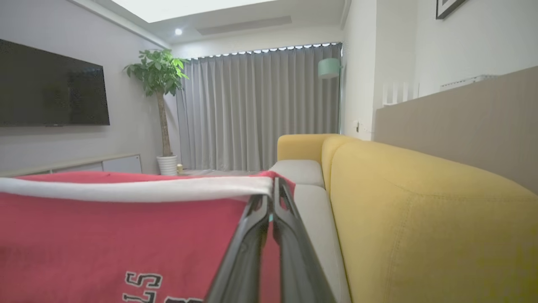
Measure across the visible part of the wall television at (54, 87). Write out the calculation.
Actual span ≈ 71.7 cm
Edges: (54, 53), (54, 126)
Span in the image = 126 − 53 = 73 px
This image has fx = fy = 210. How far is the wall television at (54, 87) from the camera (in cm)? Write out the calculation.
Distance = focal length × actual span / span in the image = 210 × 71.7 / 73 = 206.3 cm
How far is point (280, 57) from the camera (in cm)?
348.8
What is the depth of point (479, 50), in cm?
84.6
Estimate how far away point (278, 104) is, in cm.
361.7
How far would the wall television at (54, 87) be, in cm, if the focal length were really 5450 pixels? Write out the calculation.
Distance = focal length × actual span / span in the image = 5450 × 71.7 / 73 = 5352.9 cm
